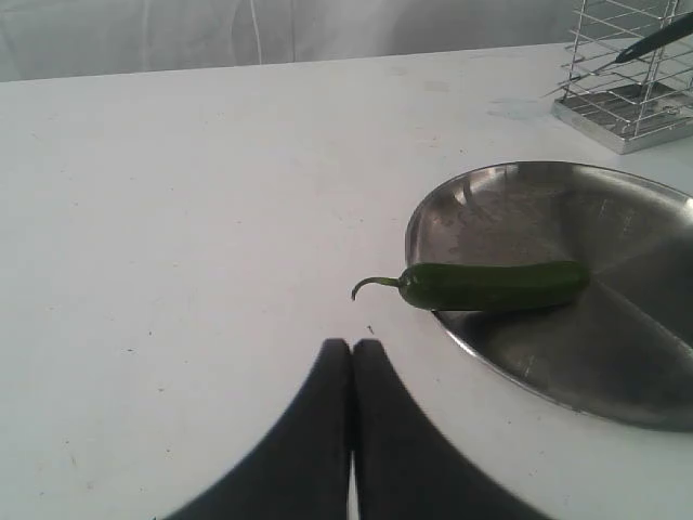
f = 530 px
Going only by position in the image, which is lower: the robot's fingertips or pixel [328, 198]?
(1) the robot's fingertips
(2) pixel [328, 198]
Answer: (1)
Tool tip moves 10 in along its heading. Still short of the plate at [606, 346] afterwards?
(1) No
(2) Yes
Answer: (1)
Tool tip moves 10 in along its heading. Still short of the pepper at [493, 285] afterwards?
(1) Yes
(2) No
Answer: (2)
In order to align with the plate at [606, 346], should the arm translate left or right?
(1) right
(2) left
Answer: (1)
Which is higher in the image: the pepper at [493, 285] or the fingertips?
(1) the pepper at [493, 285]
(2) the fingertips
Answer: (1)
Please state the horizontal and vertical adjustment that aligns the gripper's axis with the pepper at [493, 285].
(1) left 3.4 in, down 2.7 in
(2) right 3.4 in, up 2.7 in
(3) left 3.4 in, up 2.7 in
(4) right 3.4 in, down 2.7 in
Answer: (4)
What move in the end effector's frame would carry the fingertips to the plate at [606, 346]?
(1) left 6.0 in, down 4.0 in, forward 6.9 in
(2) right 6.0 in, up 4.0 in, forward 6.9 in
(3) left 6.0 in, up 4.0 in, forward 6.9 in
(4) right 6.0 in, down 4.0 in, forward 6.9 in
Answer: (4)
